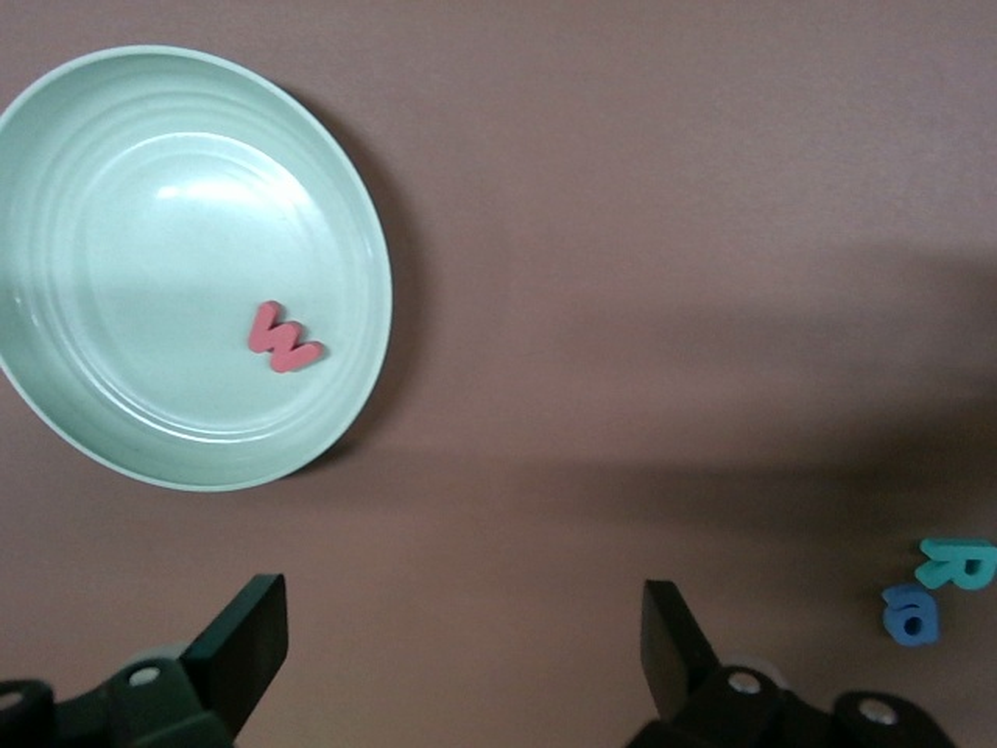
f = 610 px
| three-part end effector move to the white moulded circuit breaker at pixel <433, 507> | not in frame |
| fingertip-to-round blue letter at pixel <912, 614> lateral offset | 9 in to the right |
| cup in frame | 0 |
